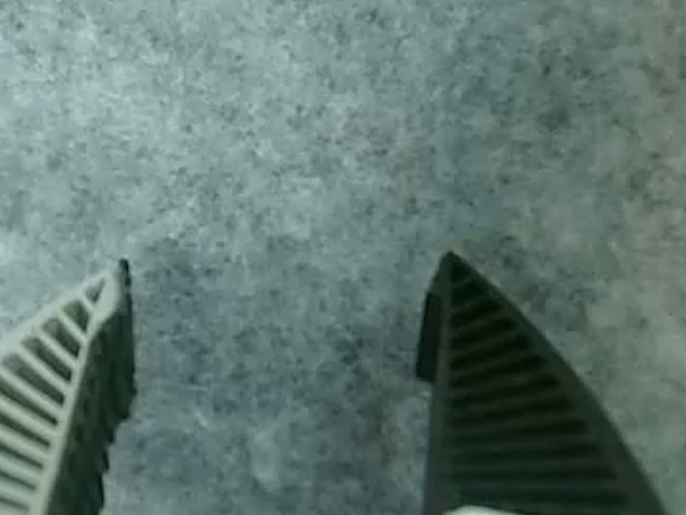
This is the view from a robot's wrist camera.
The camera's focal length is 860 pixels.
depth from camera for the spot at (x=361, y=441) It's 134 millimetres away.
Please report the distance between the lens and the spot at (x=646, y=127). Depth: 139 millimetres.
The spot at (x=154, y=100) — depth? Looks like 119 millimetres.
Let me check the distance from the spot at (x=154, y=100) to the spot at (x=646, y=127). Somewhere around 76 millimetres.
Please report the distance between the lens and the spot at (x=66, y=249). Somewhere near 119 millimetres.
